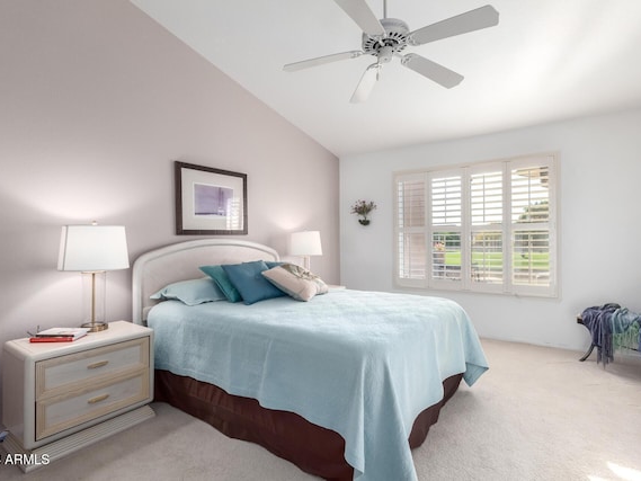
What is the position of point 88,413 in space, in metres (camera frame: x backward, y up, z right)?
(-2.23, -1.04, -1.38)

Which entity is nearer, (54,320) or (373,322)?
(373,322)

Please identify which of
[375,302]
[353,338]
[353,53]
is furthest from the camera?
[375,302]

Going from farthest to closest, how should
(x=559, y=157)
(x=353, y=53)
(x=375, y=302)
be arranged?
(x=559, y=157)
(x=375, y=302)
(x=353, y=53)

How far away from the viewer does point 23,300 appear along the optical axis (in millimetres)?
2448

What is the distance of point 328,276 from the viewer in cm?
524

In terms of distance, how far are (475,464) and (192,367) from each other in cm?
181

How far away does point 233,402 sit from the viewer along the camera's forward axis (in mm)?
2255

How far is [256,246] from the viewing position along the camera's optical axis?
3.99 m

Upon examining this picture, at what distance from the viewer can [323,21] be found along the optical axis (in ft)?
9.34

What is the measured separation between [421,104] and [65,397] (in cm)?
381

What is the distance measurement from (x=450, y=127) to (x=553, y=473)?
11.3 feet

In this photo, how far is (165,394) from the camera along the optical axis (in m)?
2.74

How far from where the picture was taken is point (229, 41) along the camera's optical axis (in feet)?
10.8

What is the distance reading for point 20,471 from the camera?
1.97 meters

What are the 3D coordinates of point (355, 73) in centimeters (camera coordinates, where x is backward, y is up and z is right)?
(-344, 157, 33)

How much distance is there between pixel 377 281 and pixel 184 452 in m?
3.45

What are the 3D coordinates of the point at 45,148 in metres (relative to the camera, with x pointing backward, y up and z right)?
(-2.55, 0.63, -1.87)

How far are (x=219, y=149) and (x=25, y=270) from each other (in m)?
1.93

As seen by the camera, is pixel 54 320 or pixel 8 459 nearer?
pixel 8 459

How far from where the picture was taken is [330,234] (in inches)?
208

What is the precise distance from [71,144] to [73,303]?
114 centimetres

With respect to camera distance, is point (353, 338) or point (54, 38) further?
point (54, 38)
